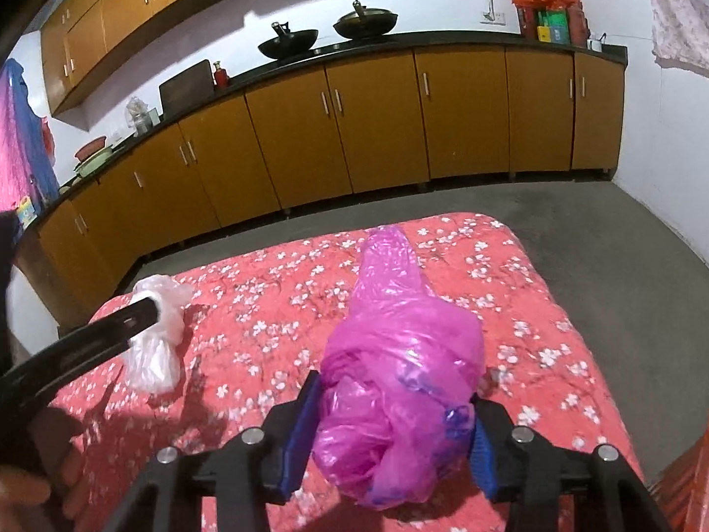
Q: Is the purple bag at column 402, row 365 small enough across to fit a 100 mm opening?
A: Yes
Q: Which sits in front relative to the camera, the purple bag at column 402, row 365 or the white bag at column 152, row 361? Tell me briefly.
A: The purple bag, by the look of it.
